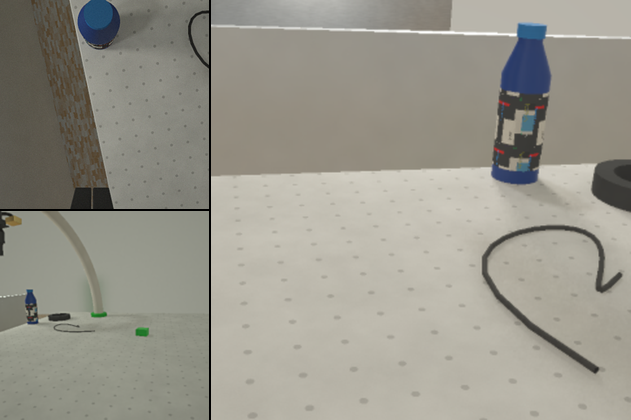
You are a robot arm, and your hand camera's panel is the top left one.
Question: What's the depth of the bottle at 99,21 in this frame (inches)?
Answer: 10.4 inches

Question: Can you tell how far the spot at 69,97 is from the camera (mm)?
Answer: 1196 millimetres

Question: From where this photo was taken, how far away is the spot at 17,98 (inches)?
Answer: 28.6 inches

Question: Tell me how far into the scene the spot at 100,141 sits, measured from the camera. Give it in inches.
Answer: 17.9 inches

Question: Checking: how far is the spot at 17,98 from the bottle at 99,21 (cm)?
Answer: 52.6 centimetres

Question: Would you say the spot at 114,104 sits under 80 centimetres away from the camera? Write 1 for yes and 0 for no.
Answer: 1

